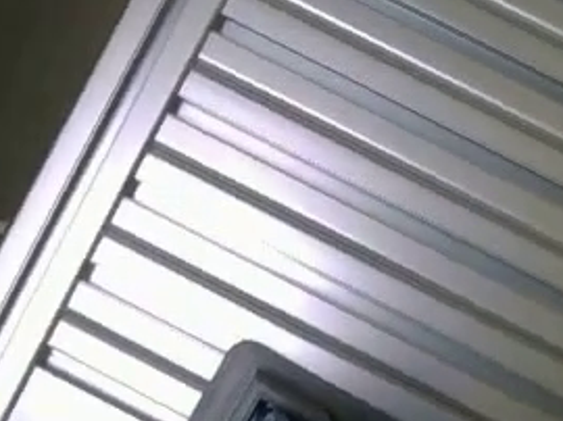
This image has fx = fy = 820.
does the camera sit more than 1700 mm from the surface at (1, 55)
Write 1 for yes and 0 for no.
0
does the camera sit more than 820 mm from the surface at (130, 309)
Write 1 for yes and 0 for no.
0
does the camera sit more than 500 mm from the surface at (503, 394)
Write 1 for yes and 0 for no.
0
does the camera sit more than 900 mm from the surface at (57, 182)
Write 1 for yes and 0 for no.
0
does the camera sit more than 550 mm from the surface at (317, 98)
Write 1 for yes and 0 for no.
0
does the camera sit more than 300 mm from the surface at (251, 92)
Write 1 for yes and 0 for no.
1
